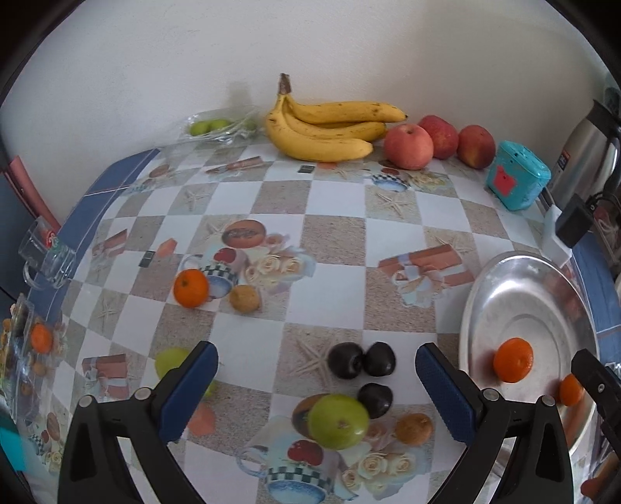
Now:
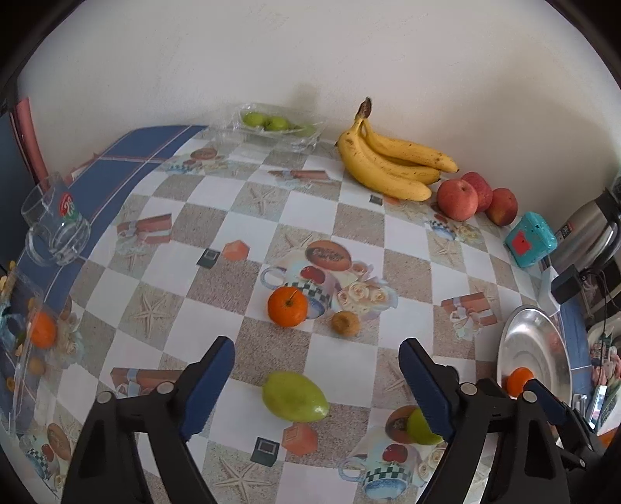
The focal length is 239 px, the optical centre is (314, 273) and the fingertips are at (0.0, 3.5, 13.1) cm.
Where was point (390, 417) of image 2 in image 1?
[298, 407]
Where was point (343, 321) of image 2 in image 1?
[235, 295]
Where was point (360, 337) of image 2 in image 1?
[265, 313]
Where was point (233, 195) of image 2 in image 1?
[171, 200]
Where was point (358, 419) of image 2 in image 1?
[258, 405]
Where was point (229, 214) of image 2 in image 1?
[166, 217]
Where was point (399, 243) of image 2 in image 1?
[326, 206]
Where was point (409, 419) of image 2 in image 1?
[310, 412]
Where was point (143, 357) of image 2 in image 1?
[100, 347]
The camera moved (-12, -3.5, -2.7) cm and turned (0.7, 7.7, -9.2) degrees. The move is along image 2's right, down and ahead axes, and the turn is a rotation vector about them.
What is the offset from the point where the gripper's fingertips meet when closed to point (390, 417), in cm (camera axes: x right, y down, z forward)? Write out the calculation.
Match in image 1: (298, 407)
Lens distortion: too large to triangulate
Depth ≈ 18.4 cm
Right of the camera ≈ 7.0 cm
Down from the camera ≈ 13.4 cm
From the fingertips = (right, down, depth) - fingertips = (7.0, 13.4, 18.4) - (0.0, 3.5, 13.1) = (7.0, 9.9, 5.3) cm
Would closing now pinch that exact spot? no
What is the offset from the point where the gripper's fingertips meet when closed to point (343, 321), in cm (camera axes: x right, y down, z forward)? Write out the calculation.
Match in image 1: (235, 295)
Lens distortion: small
Corrected for the turn = (235, 295) rotated by (-0.7, -7.7, 9.2) degrees = (195, 283)
Shift in x = 195 - 343 = -148 px
Pixels from centre = 195 - 314 = -119 px
Depth = (focal length * move right - pixels from centre * move ahead) / shift = (239 * (-12) - (-119) * (-2.7)) / (-148) = (-2868 - 321.3) / (-148) = -3189.3 / (-148) = 21.5 cm
Right of the camera ≈ 2.6 cm
Down from the camera ≈ 4.5 cm
From the fingertips = (right, down, depth) - fingertips = (2.6, 4.5, 21.5) - (0.0, 3.5, 13.1) = (2.6, 1.0, 8.4) cm
Would closing now pinch that exact spot? no
